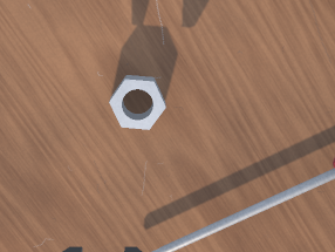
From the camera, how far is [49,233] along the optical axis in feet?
0.594

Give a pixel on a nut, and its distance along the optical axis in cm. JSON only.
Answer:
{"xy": [130, 116], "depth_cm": 16.4}

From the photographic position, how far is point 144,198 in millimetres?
178

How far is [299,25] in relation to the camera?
0.165 meters

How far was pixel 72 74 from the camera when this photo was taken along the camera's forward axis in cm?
16.6

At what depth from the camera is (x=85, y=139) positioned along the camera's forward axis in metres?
0.172

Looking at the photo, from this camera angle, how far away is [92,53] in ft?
0.539

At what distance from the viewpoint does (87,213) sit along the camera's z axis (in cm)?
17.9
